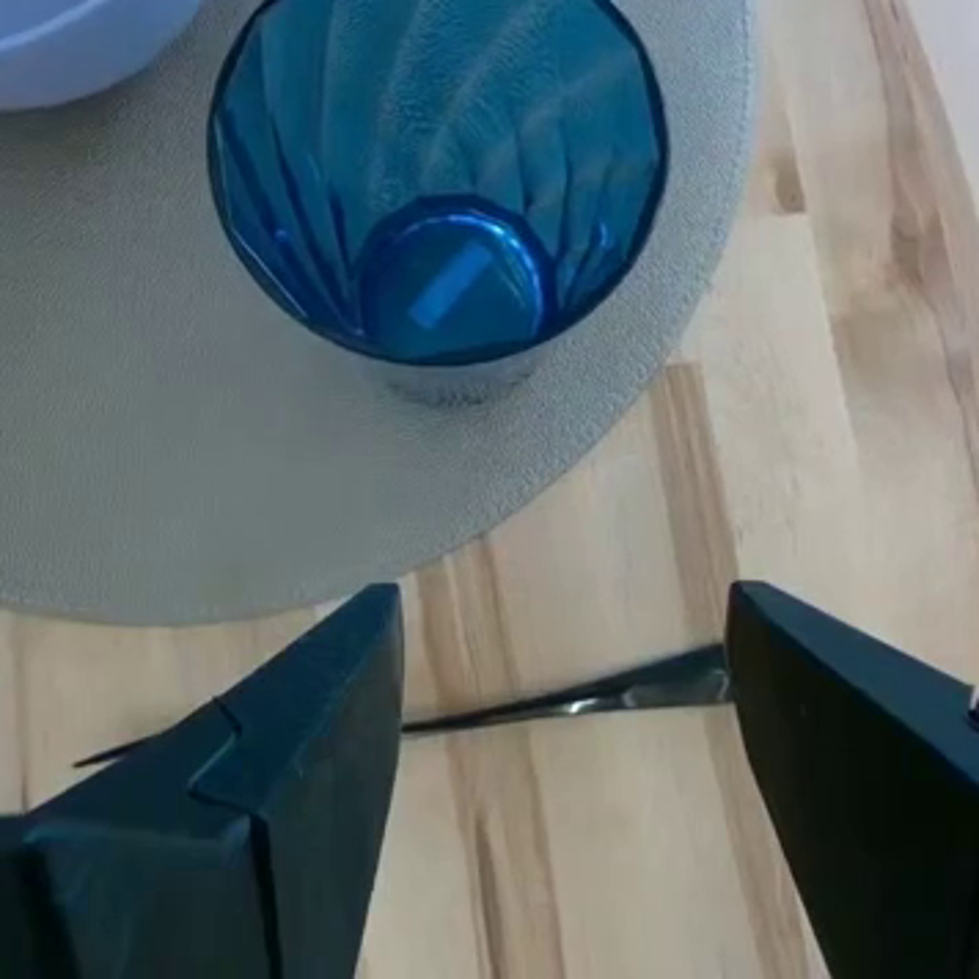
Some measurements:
[request] Q: how far are the fingertips from the utensil seen at (534, 708)? Reply in plain English.
[reply] Close to 169 mm.
